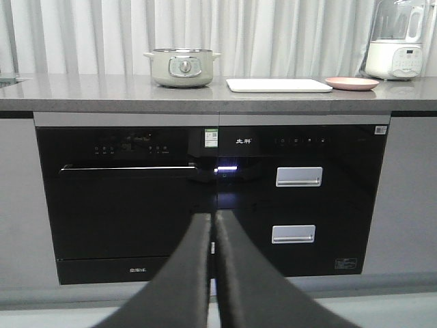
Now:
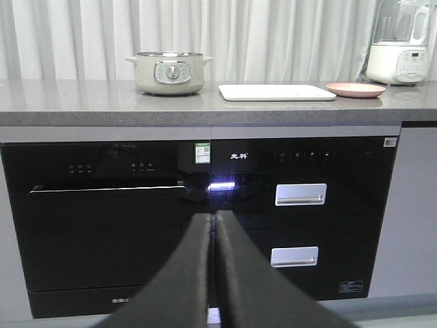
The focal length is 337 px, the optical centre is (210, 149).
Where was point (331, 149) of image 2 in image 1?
[326, 136]
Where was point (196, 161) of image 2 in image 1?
[206, 145]
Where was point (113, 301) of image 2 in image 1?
[130, 270]
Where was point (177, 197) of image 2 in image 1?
[188, 177]
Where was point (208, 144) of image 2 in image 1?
[216, 130]
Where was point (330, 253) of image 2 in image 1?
[326, 233]
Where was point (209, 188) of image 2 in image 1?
[217, 170]
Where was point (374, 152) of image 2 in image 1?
[366, 138]
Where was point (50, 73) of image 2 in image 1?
[74, 68]
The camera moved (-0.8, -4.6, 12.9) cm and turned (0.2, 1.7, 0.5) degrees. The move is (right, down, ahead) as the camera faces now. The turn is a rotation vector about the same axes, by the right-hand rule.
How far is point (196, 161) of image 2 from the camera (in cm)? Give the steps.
Same point in image 1: (206, 145)
Lens distortion: small
Corrected for the turn = (206, 145) rotated by (-0.2, -1.7, -0.5) degrees = (196, 146)
Parallax in y = 146 - 161 = -15 px
Pixels from centre = 146 - 149 = -3 px
Depth = (focal length × move down - pixels from centre × move ahead) / parallax = (337 × (-4.6) - (-3) × 12.9) / (-15) = (-1550.2 - (-38.7)) / (-15) = -1511.5 / (-15) = 100.8 cm
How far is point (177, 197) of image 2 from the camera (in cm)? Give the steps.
Same point in image 1: (188, 177)
Lens distortion: small
Corrected for the turn = (188, 177) rotated by (-0.2, -1.7, -0.5) degrees = (178, 178)
Parallax in y = 178 - 197 = -19 px
Pixels from centre = 178 - 149 = 29 px
Depth = (focal length × move down - pixels from centre × move ahead) / parallax = (337 × (-4.6) - 29 × 12.9) / (-19) = (-1550.2 - 374.1) / (-19) = -1924.3 / (-19) = 101.3 cm
